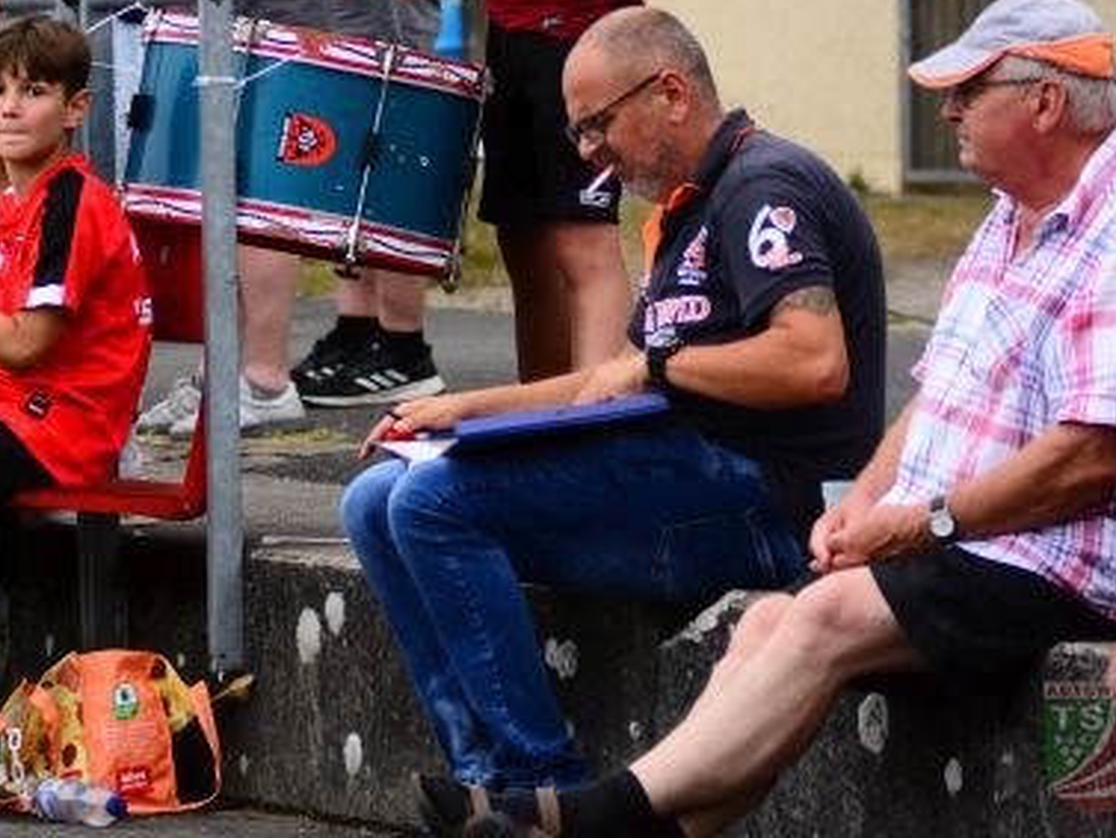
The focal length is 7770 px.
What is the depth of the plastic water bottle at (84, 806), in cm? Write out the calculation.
Edge pixels: (29, 796), (126, 808)
Actual span ≈ 16.6 cm
Span in pixels = √((126 − 29)² + (808 − 796)²) = 98 px
Distance from the camera = focal length × actual span ÷ span in pixels = 7770 × 16.6 ÷ 98 = 1316.1 cm
